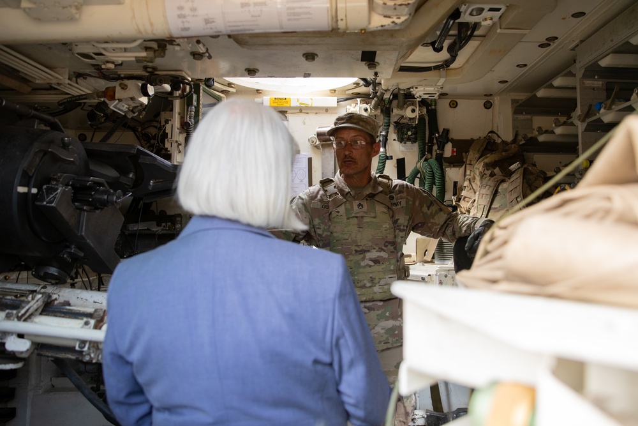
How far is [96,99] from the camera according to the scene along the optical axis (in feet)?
10.7

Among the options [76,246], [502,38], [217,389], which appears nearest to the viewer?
[217,389]

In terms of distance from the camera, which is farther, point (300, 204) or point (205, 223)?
point (300, 204)

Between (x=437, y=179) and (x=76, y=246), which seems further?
(x=437, y=179)

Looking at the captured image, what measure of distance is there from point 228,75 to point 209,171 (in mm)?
1929

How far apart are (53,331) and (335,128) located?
2332 millimetres

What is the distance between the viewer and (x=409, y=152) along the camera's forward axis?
4473mm

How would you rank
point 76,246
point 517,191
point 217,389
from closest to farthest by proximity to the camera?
1. point 217,389
2. point 76,246
3. point 517,191

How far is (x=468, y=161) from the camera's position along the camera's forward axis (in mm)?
4254

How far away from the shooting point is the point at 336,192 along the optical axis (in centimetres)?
335

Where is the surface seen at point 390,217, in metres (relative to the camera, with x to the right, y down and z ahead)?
(0.55, 0.03, 3.32)

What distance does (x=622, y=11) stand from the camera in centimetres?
259

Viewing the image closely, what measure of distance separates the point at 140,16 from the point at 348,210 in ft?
6.23

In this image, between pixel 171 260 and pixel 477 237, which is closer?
pixel 171 260

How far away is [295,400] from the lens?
1.27 m

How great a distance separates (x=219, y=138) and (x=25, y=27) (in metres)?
1.41

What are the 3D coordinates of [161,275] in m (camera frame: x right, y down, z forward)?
(-0.45, 0.18, 1.25)

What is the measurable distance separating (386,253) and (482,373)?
8.27ft

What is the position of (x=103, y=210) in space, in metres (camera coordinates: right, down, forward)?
(-1.16, -0.01, 2.35)

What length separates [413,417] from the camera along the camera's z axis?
3.07 meters

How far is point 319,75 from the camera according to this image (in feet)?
9.73

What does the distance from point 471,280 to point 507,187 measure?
10.9 feet

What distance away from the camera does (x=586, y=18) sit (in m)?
2.71
